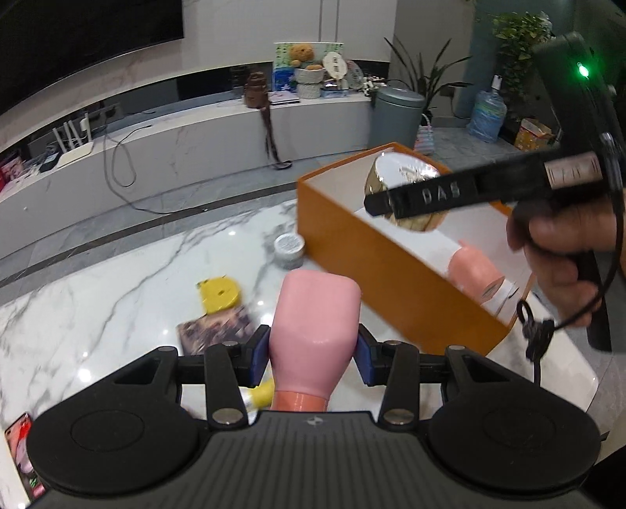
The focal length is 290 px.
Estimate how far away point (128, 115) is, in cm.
114.7
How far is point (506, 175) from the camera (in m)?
0.104
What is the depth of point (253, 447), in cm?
4.9
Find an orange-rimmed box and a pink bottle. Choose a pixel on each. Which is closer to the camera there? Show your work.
Orange-rimmed box: pixel (411, 294), depth ≈ 29.3 cm
Pink bottle: pixel (313, 334), depth ≈ 11.8 cm
Compare the depths: 11.8 < 29.3
Closer to the camera: pink bottle
